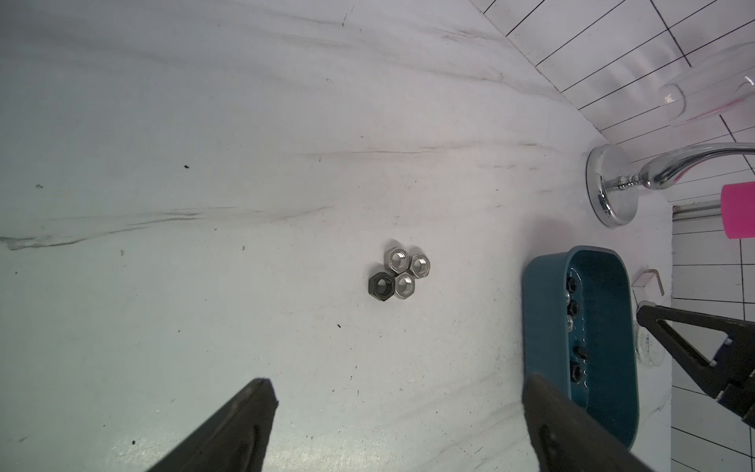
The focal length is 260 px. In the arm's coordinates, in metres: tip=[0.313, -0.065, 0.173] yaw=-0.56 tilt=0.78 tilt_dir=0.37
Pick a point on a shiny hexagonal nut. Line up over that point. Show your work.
Shiny hexagonal nut: at (396, 256)
Going straight down, the gripper lands at: (298, 321)
Offset right in the picture: about 0.097 m
Offset up in the picture: about 0.055 m
Picture right, in the arm's axes = (cos(yaw), sin(yaw)) = (cos(-0.56), sin(-0.56)) = (0.847, -0.531)
Picture up, in the arm's axes = (-sin(yaw), cos(yaw)) = (0.531, 0.847)
Move = offset right * picture right + offset up * picture up = 0.097 * (0.847, -0.531) + 0.055 * (0.531, 0.847) = (0.111, -0.005) m
Target = tip + move = (0.313, -0.065) + (0.111, -0.005) = (0.424, -0.070) m
Length of the move = sqrt(0.111^2 + (-0.005)^2) = 0.111 m
Lined up before the move (within 0.02 m)? 0.111 >= 0.02, so no
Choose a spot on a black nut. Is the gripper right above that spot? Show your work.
Black nut: at (381, 286)
Going straight down, the gripper lands at: (298, 321)
Offset right in the picture: about 0.078 m
Offset up in the picture: about 0.026 m
Picture right, in the arm's axes = (cos(yaw), sin(yaw)) = (cos(-0.56), sin(-0.56)) = (0.847, -0.531)
Picture up, in the arm's axes = (-sin(yaw), cos(yaw)) = (0.531, 0.847)
Move = offset right * picture right + offset up * picture up = 0.078 * (0.847, -0.531) + 0.026 * (0.531, 0.847) = (0.080, -0.019) m
Target = tip + move = (0.313, -0.065) + (0.080, -0.019) = (0.393, -0.084) m
Length of the move = sqrt(0.080^2 + (-0.019)^2) = 0.082 m
Lined up (within 0.02 m)? 0.082 >= 0.02, so no
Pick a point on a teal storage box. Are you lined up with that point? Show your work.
Teal storage box: at (575, 284)
Going straight down, the gripper lands at: (298, 321)
Offset right in the picture: about 0.401 m
Offset up in the picture: about 0.021 m
Picture right, in the arm's axes = (cos(yaw), sin(yaw)) = (cos(-0.56), sin(-0.56)) = (0.847, -0.531)
Picture up, in the arm's axes = (-sin(yaw), cos(yaw)) = (0.531, 0.847)
Move = offset right * picture right + offset up * picture up = 0.401 * (0.847, -0.531) + 0.021 * (0.531, 0.847) = (0.351, -0.195) m
Target = tip + move = (0.313, -0.065) + (0.351, -0.195) = (0.664, -0.260) m
Length of the move = sqrt(0.351^2 + (-0.195)^2) = 0.402 m
Lined up (within 0.02 m)? 0.402 >= 0.02, so no
